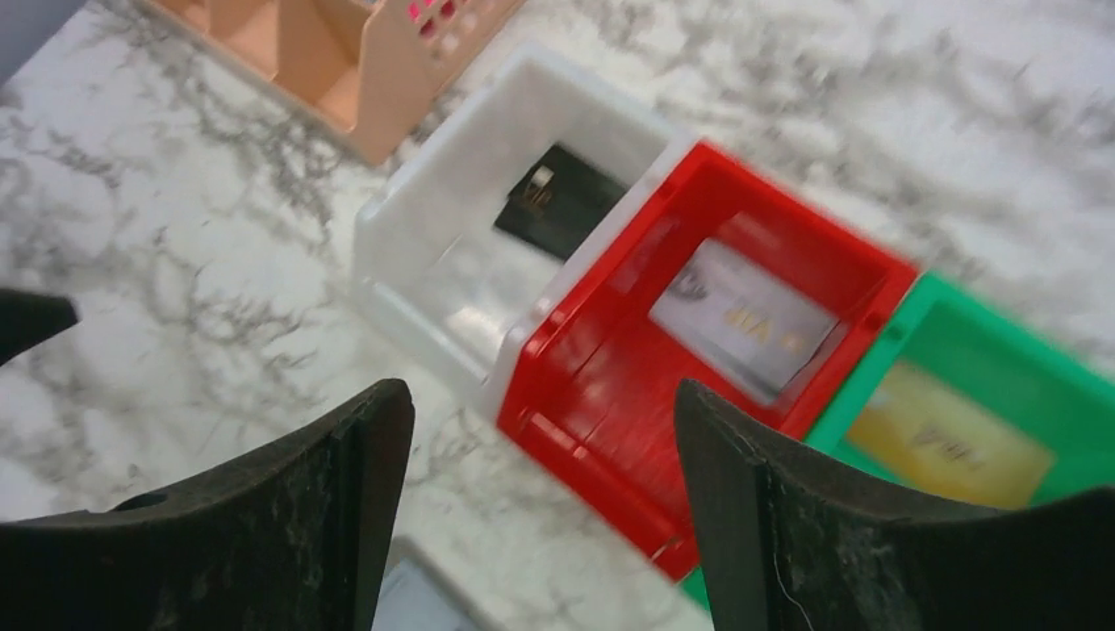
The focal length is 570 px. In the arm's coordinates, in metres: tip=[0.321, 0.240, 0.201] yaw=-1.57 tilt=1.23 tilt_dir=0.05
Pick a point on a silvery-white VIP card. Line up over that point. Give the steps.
Silvery-white VIP card: at (736, 316)
Going straight down, the gripper lands at: (594, 456)
Gap right in the picture: about 0.082 m
Gap up in the picture: about 0.081 m
Picture right, in the arm's axes = (cos(yaw), sin(yaw)) = (cos(-1.57), sin(-1.57)) = (0.001, -1.000)
Picture up, in the arm's axes = (-sin(yaw), cos(yaw)) = (1.000, 0.001)
Move = gap right * picture right + gap up * picture up = 0.082 * (0.001, -1.000) + 0.081 * (1.000, 0.001) = (0.081, -0.082) m
Target = tip + move = (0.321, 0.240) + (0.081, -0.082) = (0.402, 0.158) m
Distance to move = sqrt(0.081^2 + (-0.082)^2) = 0.115 m
Lined up already (within 0.02 m)? 0.115 >= 0.02, so no
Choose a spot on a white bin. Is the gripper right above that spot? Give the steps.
White bin: at (451, 281)
Going straight down, the gripper lands at: (594, 456)
Gap right in the picture: about -0.093 m
Gap up in the picture: about 0.116 m
Picture right, in the arm's axes = (cos(yaw), sin(yaw)) = (cos(-1.57), sin(-1.57)) = (0.001, -1.000)
Picture up, in the arm's axes = (-sin(yaw), cos(yaw)) = (1.000, 0.001)
Move = gap right * picture right + gap up * picture up = -0.093 * (0.001, -1.000) + 0.116 * (1.000, 0.001) = (0.116, 0.093) m
Target = tip + move = (0.321, 0.240) + (0.116, 0.093) = (0.437, 0.333) m
Distance to move = sqrt(0.116^2 + 0.093^2) = 0.149 m
Lined up (within 0.02 m)? 0.149 >= 0.02, so no
